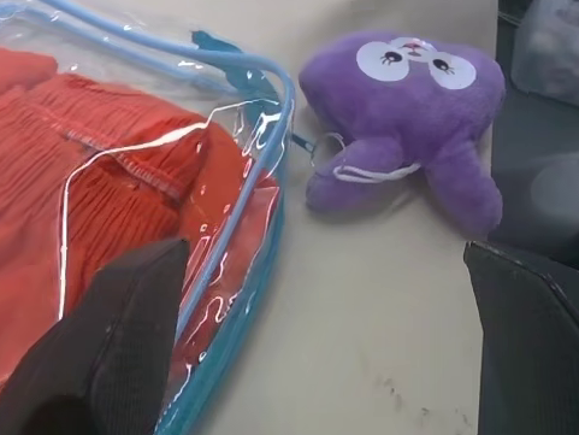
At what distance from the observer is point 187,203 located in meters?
0.190

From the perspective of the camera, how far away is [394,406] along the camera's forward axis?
0.582 feet

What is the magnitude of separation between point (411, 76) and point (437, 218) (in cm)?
6.7

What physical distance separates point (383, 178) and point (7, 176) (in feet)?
0.504

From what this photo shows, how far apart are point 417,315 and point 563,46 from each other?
3.587 feet

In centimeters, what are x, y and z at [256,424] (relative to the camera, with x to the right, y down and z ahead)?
(-1.2, 7.5, 17.2)

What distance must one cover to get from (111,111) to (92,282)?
0.474 ft

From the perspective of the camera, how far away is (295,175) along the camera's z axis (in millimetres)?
223

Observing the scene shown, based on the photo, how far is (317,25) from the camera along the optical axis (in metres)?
0.273

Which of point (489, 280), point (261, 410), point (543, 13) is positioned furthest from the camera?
point (543, 13)

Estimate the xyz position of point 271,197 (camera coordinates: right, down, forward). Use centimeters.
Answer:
(-0.8, -0.9, 20.0)

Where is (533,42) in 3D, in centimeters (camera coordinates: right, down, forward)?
(55.3, -39.6, 106.9)

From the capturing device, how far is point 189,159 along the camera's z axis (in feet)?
0.633

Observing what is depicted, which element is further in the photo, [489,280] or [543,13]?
[543,13]

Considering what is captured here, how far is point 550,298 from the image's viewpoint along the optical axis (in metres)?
0.072

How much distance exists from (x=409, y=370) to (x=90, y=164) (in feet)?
0.484

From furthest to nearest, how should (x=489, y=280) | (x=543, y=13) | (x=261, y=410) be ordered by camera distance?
(x=543, y=13) > (x=261, y=410) > (x=489, y=280)

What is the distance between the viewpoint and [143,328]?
74 millimetres

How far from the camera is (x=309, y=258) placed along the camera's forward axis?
0.203 m

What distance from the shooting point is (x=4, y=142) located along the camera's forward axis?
191 millimetres

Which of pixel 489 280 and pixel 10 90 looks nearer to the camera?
pixel 489 280
